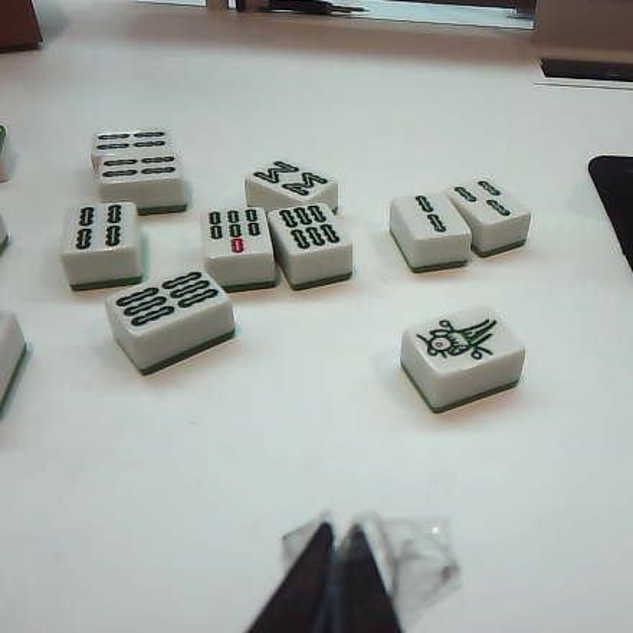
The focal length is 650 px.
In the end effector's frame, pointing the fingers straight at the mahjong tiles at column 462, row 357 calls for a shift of 3.2 centimeters to the right and 7.3 centimeters down.
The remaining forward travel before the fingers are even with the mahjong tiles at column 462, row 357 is 15.3 centimeters.
